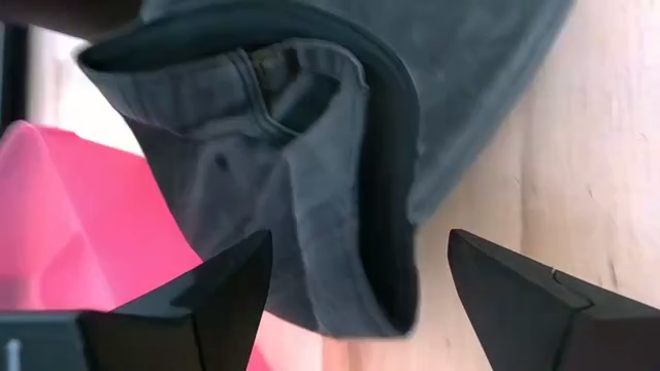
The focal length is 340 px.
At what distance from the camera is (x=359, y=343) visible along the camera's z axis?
0.577 ft

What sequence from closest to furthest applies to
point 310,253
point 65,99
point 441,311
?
point 310,253, point 441,311, point 65,99

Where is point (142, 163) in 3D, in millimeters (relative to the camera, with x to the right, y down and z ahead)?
(-131, -18, 228)

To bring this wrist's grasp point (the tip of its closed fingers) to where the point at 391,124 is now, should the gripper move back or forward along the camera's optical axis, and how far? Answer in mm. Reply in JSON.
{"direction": "forward", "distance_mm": 32}

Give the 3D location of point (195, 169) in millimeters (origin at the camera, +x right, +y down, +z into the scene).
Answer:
(-82, -12, 199)

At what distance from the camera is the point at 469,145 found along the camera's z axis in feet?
0.469

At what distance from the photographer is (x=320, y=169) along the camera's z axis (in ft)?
0.444

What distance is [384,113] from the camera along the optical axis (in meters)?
0.143

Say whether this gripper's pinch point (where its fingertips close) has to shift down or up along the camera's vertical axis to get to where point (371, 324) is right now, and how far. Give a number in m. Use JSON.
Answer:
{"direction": "down", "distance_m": 0.032}

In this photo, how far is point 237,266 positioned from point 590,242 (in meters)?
0.145

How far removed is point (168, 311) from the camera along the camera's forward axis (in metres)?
0.058

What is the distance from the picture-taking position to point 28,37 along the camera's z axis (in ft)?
1.025

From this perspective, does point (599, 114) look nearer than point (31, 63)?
Yes

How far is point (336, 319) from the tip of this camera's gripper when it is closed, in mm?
42

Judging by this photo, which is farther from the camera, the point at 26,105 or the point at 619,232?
the point at 26,105

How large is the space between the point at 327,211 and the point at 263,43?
106 millimetres

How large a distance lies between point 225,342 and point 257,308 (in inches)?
0.77

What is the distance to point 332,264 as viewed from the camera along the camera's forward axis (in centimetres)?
13.0

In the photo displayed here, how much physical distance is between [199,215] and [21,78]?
26.4 cm

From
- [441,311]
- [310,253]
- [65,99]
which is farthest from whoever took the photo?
[65,99]

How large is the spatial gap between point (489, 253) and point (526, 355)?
2.4cm

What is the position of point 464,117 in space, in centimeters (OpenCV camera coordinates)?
(5.6, -3.0, 14.1)

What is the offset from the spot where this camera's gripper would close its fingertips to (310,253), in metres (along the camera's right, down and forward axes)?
(-0.019, 0.007, 0.025)

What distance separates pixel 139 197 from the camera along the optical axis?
20.3cm

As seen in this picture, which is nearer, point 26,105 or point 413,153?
point 413,153

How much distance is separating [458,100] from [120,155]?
0.208 meters

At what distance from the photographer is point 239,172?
0.187m
